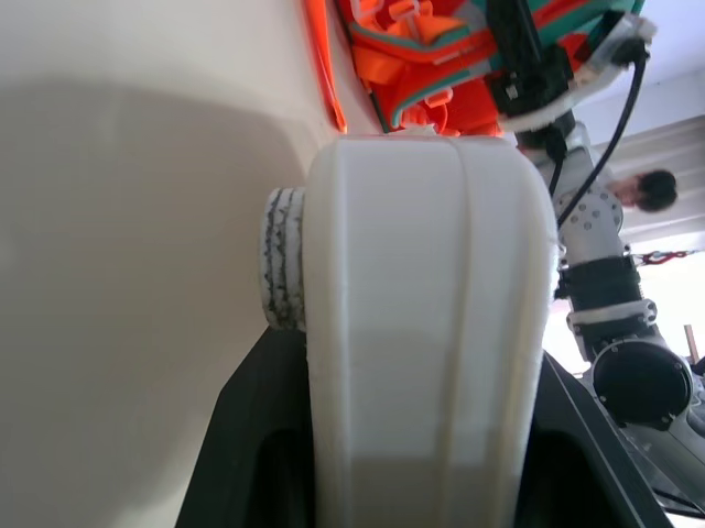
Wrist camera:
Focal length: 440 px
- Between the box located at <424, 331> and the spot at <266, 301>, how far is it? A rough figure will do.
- The Euclidean distance from the spot at <266, 301> to the box located at <424, 331> measures 0.02 metres.
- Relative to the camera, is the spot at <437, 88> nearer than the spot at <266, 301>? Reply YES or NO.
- NO
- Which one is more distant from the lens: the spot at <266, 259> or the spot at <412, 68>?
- For the spot at <266, 259> versus the spot at <412, 68>, the deeper object is the spot at <412, 68>.
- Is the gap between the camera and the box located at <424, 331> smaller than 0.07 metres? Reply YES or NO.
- YES
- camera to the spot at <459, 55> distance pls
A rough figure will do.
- The camera is separated from the spot at <459, 55> by 0.28 metres.
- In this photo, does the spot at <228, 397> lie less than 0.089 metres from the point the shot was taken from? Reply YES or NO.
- YES
